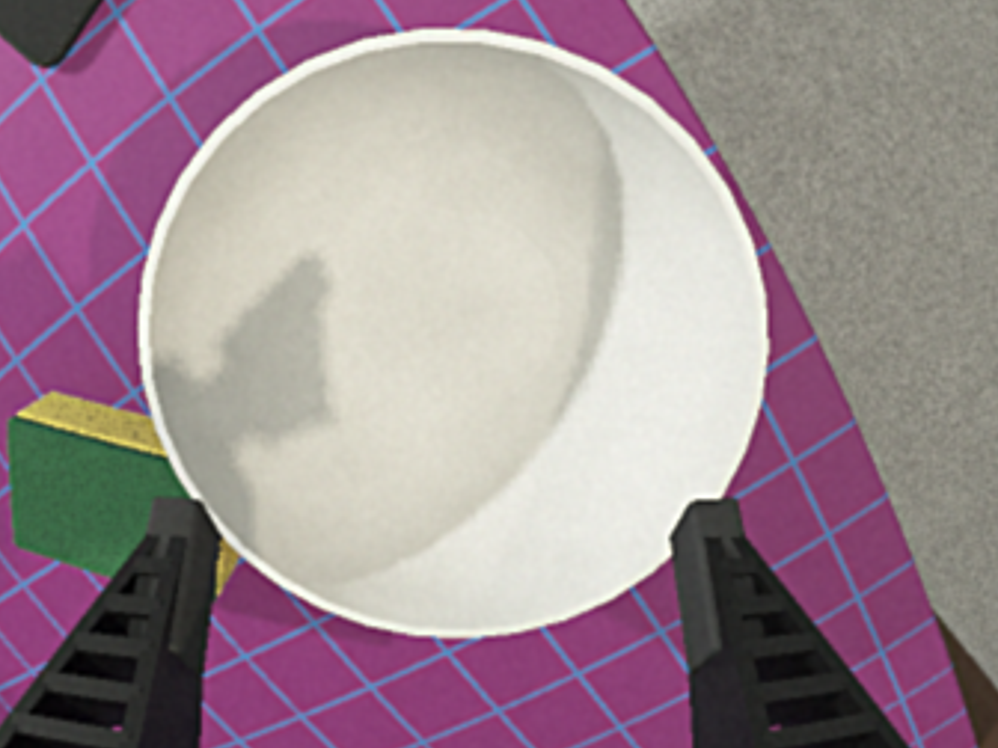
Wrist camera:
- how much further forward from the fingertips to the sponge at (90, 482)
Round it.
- roughly 3 in
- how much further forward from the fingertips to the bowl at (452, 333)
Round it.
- roughly 5 in
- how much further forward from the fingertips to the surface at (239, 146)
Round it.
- roughly 5 in
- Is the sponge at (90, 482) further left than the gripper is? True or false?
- true
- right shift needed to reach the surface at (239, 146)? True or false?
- false
